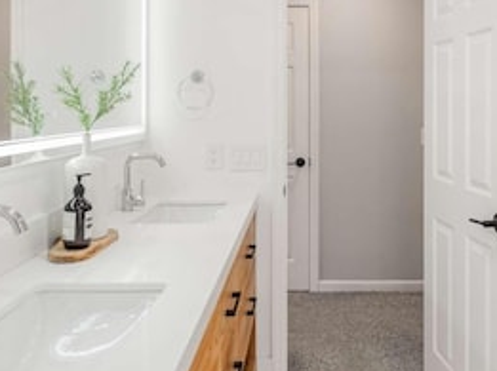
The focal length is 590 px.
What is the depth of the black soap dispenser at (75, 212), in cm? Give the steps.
Endpoints: (78, 174), (76, 250)
Actual size ≈ 21.9 cm
Size in pixels = sqrt((78 - 76)^2 + (250 - 174)^2) = 76 px
Distance from the camera = focal length * actual size / size in pixels = 590 * 21.9 / 76 = 170.0 cm
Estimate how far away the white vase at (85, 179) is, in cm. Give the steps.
Endpoints: (88, 131), (81, 245)
Actual size ≈ 35.4 cm
Size in pixels = sqrt((88 - 81)^2 + (245 - 131)^2) = 114 px
Distance from the camera = focal length * actual size / size in pixels = 590 * 35.4 / 114 = 183.2 cm
